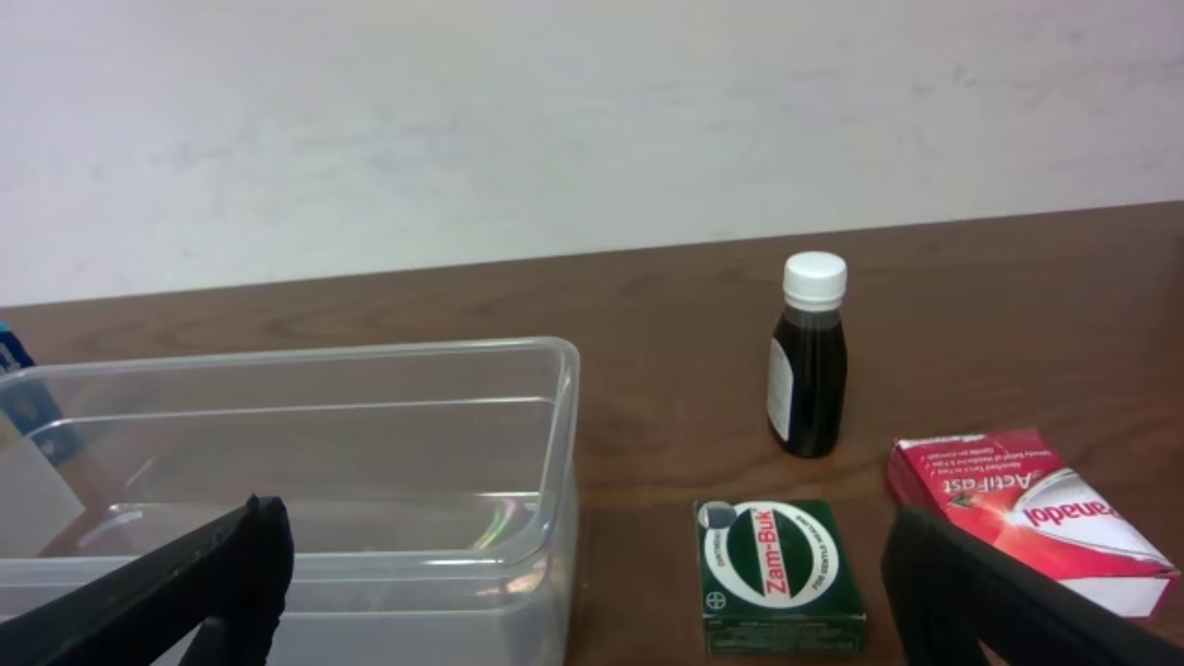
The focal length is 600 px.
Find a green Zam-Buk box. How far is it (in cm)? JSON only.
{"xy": [783, 607], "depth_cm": 23.7}
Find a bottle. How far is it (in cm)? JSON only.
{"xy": [807, 348], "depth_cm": 30.6}
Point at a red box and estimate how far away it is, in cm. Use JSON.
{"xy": [992, 480], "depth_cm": 26.8}
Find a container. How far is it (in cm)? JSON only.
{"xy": [404, 437], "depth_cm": 33.2}
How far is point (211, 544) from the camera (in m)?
0.076
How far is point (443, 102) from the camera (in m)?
0.533
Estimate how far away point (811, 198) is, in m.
0.577
